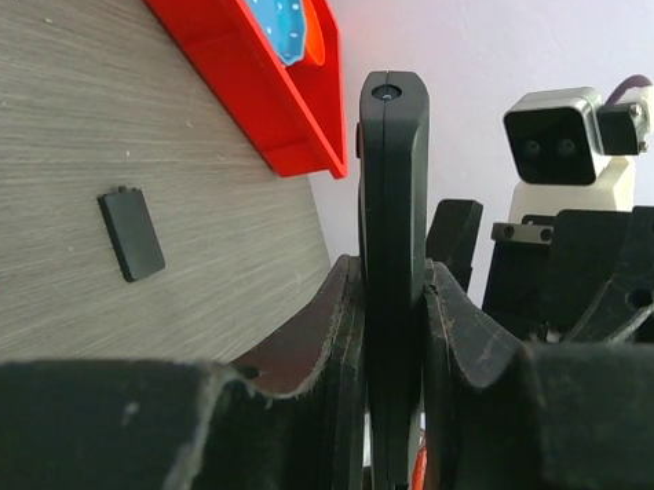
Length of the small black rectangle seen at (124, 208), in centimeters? 6
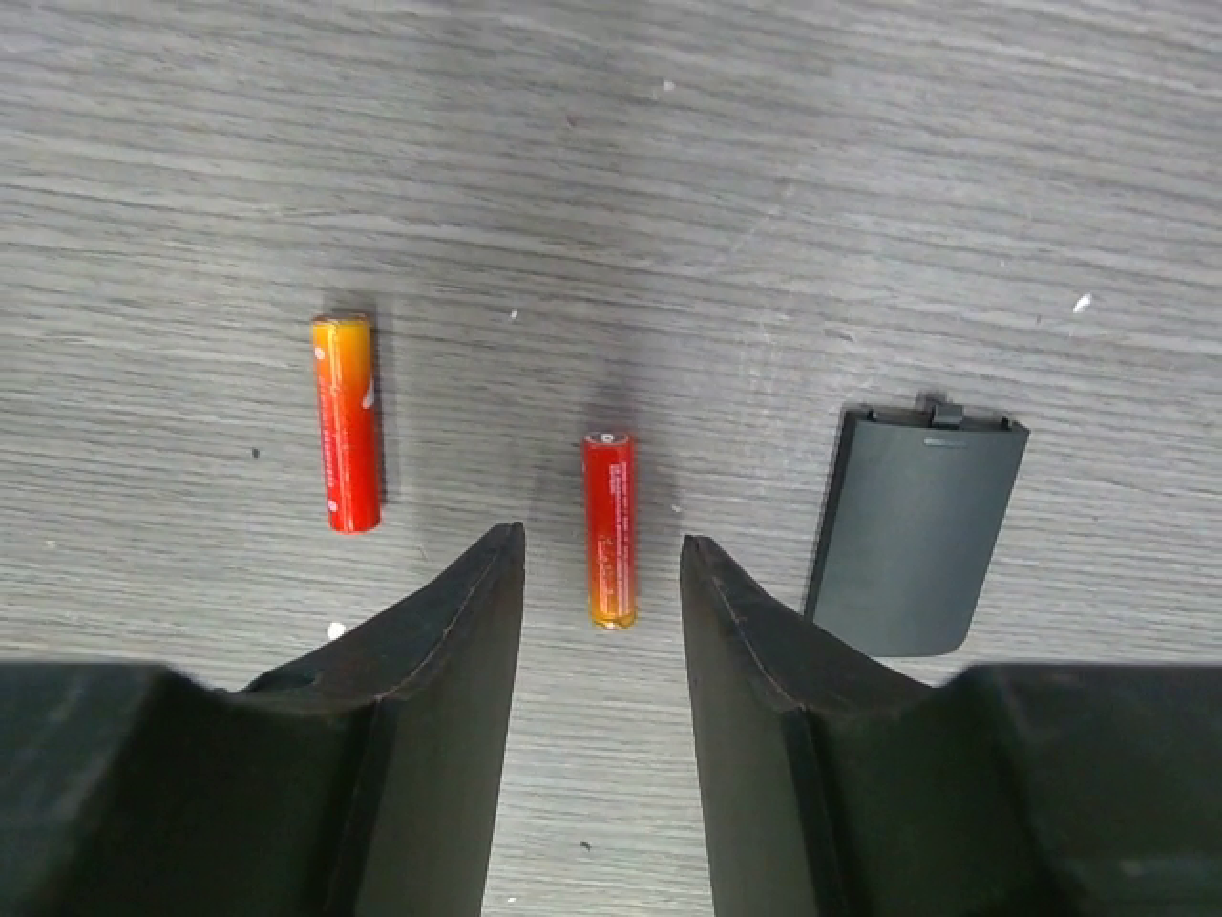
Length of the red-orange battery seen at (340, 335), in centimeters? 4
